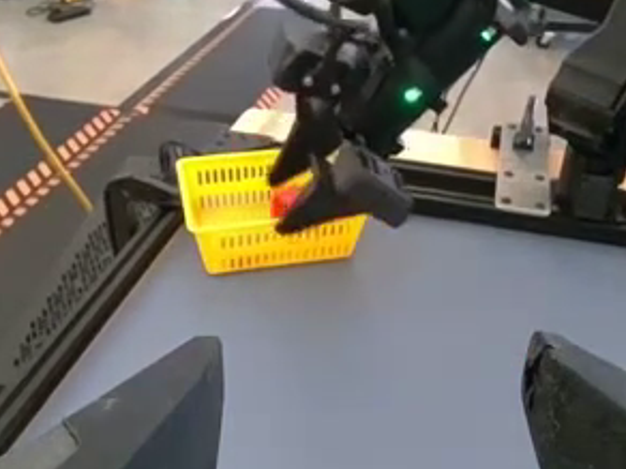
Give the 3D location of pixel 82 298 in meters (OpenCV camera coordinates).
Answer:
(-0.176, 0.049, 0.529)

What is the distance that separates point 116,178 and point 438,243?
0.986 ft

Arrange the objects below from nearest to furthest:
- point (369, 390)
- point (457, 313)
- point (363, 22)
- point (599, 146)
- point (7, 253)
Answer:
1. point (363, 22)
2. point (369, 390)
3. point (457, 313)
4. point (599, 146)
5. point (7, 253)

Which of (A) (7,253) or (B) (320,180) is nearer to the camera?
(B) (320,180)

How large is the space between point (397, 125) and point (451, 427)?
7.92 inches

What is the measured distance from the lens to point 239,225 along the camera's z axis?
551 mm

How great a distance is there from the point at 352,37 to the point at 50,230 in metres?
1.836

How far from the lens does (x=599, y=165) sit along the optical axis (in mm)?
621

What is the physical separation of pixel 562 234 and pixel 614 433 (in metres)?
0.591

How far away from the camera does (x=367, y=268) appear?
593 mm

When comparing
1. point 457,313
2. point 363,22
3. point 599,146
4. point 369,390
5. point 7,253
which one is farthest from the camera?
point 7,253

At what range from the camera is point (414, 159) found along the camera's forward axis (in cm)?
73.8

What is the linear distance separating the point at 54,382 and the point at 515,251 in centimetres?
39.5

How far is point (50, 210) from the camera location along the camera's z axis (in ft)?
7.100

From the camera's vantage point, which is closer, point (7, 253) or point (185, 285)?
point (185, 285)

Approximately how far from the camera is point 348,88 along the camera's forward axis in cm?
44.4

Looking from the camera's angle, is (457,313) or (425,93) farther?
(457,313)

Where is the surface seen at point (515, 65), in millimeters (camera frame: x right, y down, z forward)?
(941, -785, 3252)

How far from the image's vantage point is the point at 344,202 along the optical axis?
474 millimetres

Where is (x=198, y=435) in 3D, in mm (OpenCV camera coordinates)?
(-15, 26, 90)

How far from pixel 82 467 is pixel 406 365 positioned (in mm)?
449

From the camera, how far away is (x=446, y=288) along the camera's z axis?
572 mm

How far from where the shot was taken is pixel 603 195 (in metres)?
0.621
